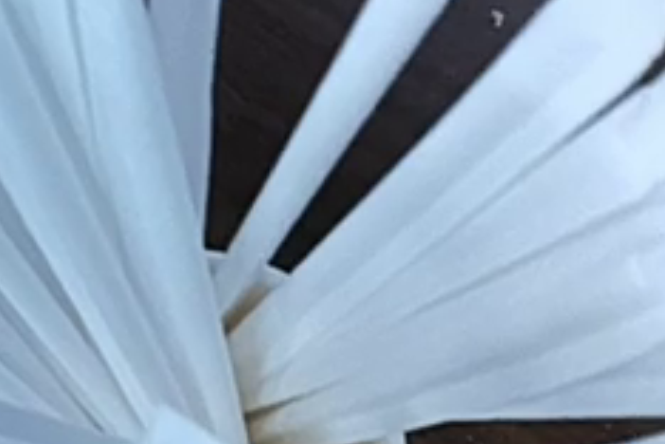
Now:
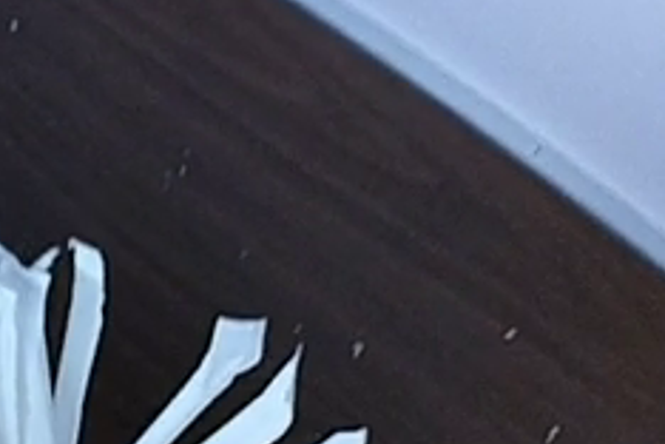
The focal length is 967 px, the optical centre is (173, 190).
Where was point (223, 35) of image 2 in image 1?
out of view
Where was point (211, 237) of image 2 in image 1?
out of view
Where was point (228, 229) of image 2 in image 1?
out of view
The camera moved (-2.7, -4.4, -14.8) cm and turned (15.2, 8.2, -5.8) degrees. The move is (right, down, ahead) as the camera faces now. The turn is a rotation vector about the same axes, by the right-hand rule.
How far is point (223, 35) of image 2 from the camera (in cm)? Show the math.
Same point in image 1: out of view, so can't triangulate
Estimated depth ≈ 58.4 cm
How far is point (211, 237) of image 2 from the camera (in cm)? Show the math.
Same point in image 1: out of view, so can't triangulate
Estimated depth ≈ 51.2 cm
